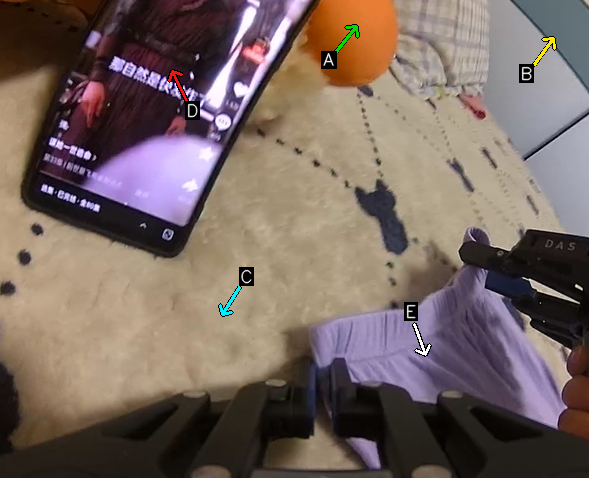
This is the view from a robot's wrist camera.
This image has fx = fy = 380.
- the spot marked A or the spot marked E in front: The spot marked A
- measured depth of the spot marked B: 49.8 in
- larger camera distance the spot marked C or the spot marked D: The spot marked C
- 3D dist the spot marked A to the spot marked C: 5.7 in
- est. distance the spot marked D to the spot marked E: 7.7 in
